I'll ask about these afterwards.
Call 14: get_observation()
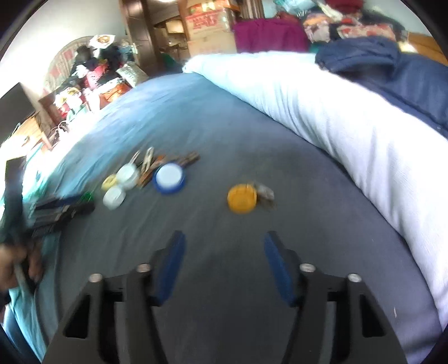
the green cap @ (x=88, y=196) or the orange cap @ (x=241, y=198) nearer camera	The orange cap.
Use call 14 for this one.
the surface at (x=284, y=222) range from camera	0.148 metres.
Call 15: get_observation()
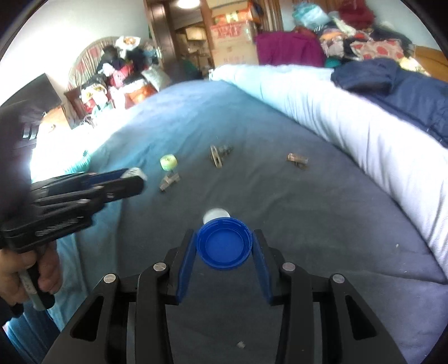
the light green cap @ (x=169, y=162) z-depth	0.291 metres.
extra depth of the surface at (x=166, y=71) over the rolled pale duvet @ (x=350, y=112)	1.547 metres.
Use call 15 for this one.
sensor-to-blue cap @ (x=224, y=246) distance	0.114 metres.
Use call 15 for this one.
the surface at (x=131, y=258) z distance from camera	0.174 metres.
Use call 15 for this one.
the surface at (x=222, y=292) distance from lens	0.139 metres.
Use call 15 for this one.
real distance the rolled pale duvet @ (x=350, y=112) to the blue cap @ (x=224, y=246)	0.288 metres.
